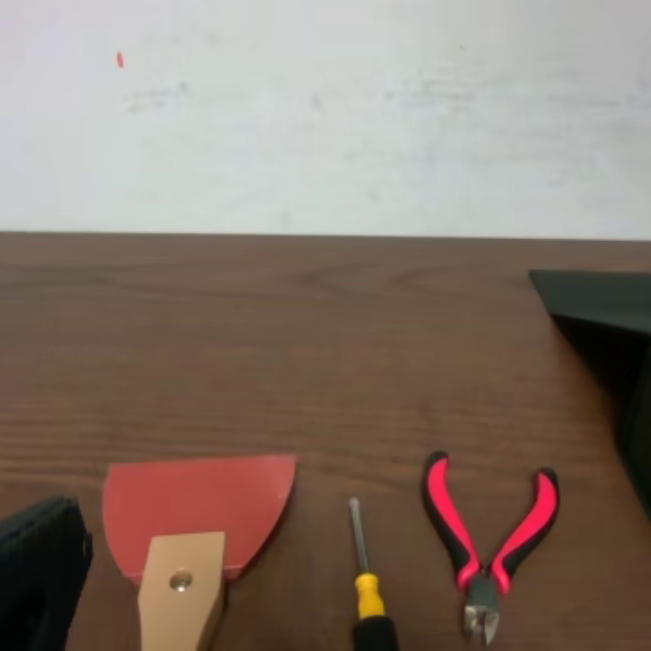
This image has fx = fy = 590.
TCP centering move for the wooden handle ... left: 8.6 cm and down: 14.3 cm
